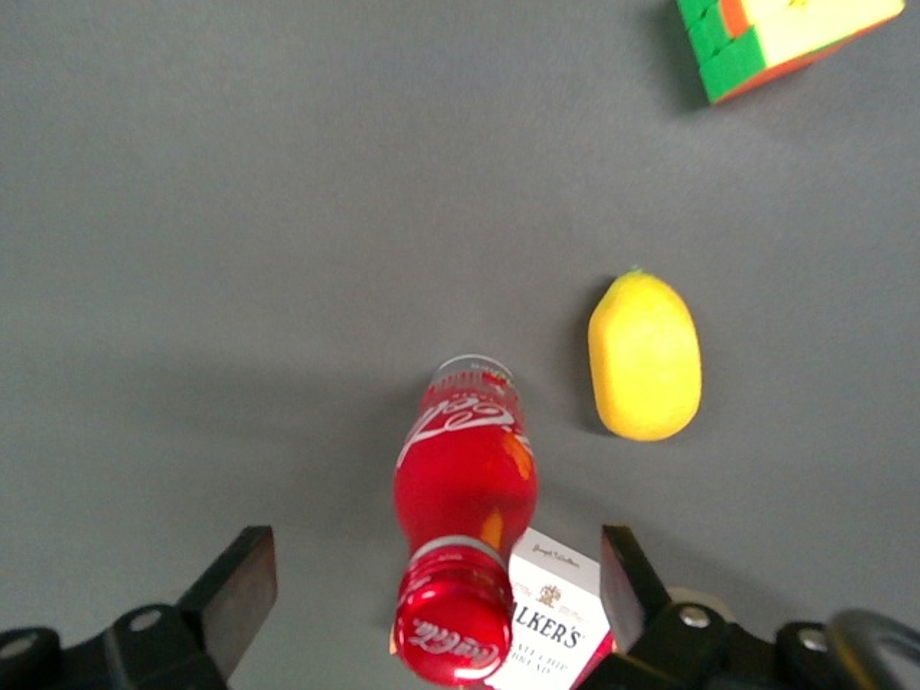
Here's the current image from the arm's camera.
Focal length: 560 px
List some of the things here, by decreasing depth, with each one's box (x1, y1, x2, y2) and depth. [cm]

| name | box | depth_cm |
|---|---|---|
| yellow lemon | [588, 269, 702, 441] | 25.9 |
| rubik's cube | [677, 0, 904, 102] | 23.8 |
| red coca-cola bottle | [394, 355, 538, 687] | 17.5 |

